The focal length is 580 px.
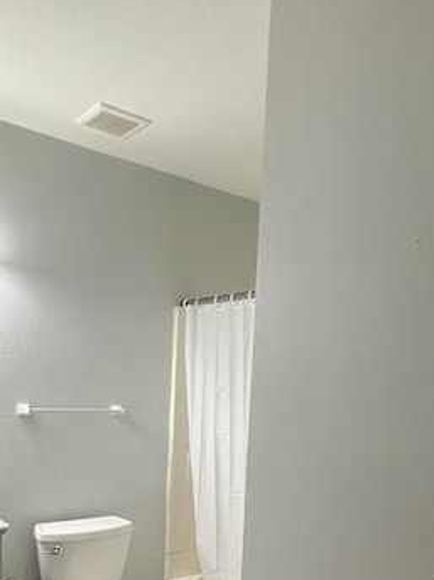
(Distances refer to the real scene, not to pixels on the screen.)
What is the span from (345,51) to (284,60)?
7.5 inches

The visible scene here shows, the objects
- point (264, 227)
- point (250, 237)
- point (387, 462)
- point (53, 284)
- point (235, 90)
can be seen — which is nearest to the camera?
point (387, 462)

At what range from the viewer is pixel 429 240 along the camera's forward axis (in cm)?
109

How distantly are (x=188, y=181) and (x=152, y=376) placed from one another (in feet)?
3.28

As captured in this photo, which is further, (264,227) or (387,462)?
(264,227)

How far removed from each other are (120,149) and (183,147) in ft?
0.96

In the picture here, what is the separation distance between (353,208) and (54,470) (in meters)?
1.94

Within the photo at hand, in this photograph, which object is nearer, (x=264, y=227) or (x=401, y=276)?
(x=401, y=276)

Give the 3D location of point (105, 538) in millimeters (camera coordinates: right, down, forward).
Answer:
(-503, 1102, 2403)

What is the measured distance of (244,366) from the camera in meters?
2.58

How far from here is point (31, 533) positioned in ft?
8.05

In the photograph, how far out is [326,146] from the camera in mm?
1349

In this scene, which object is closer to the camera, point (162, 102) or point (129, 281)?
point (162, 102)

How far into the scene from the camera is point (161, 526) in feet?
9.44

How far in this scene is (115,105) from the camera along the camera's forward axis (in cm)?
247

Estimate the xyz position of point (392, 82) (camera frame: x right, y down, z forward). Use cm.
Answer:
(34, -36, 124)

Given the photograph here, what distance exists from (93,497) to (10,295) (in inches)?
38.9

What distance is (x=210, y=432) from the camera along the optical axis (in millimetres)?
2729

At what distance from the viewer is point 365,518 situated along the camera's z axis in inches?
42.1

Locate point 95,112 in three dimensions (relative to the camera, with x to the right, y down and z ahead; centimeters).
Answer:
(-46, -62, 252)

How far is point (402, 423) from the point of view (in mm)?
1052

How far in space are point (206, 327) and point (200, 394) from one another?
330 millimetres

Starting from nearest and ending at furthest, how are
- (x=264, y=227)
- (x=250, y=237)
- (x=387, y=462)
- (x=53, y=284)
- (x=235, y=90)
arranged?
1. (x=387, y=462)
2. (x=264, y=227)
3. (x=235, y=90)
4. (x=53, y=284)
5. (x=250, y=237)
